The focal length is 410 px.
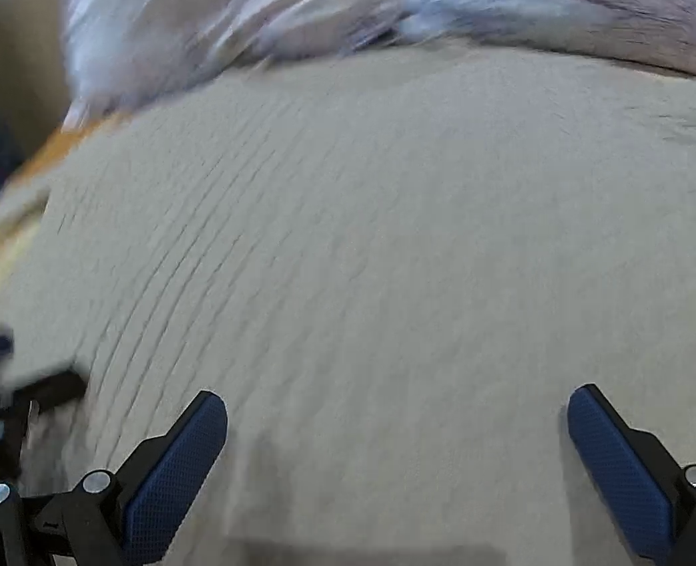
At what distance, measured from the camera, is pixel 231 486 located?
0.394ft

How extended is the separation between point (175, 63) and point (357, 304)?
0.409 meters

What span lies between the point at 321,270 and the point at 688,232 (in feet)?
0.545

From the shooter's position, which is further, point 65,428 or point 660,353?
point 65,428

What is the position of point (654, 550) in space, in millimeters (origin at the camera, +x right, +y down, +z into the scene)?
(56, 53, 49)

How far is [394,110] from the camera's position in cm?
25.6

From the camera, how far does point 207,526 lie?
0.112 meters

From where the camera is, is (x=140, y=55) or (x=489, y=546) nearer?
(x=489, y=546)

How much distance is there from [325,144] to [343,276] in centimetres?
11.5

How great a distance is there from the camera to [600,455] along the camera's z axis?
0.081 meters

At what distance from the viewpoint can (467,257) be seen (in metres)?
0.158

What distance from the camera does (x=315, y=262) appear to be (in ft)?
0.582

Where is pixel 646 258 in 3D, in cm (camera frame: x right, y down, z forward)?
(12.0, -0.9, 13.5)

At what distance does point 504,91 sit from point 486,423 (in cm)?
22.5

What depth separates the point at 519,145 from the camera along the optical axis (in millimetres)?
199

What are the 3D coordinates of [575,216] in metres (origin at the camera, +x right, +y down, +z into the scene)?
(0.098, -0.029, 0.157)

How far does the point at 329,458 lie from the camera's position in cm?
11.9

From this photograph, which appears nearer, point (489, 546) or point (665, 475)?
point (665, 475)

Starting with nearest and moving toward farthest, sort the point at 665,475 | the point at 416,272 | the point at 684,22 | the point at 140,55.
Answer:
the point at 665,475
the point at 416,272
the point at 684,22
the point at 140,55

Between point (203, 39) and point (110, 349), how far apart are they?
358mm

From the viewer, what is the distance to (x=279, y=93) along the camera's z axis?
1.084 feet

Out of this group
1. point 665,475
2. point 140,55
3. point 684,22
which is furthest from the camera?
point 140,55

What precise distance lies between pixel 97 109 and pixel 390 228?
553 mm
